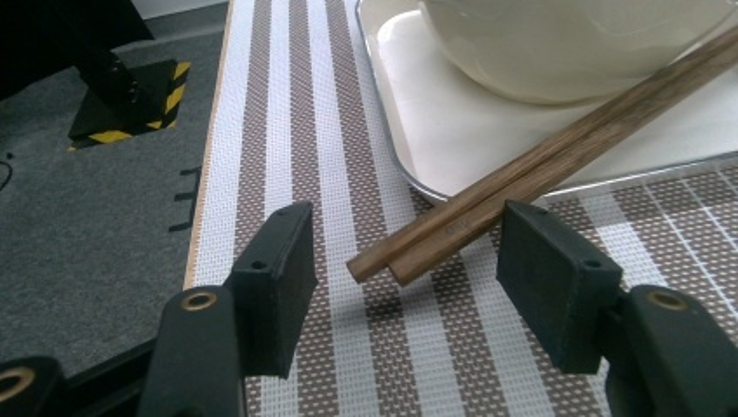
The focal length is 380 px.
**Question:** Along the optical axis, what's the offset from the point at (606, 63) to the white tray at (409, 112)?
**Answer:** 1.9 inches

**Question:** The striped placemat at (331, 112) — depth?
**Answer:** 7.0 inches

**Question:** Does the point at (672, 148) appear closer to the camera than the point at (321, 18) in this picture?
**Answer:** yes

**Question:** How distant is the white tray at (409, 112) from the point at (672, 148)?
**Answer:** 4.0 inches

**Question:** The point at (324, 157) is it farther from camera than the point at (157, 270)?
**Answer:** no

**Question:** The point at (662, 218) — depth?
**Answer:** 5.0 inches

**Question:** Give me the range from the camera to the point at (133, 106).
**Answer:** 46.8 inches

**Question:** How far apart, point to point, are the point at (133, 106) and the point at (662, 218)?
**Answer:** 55.1 inches

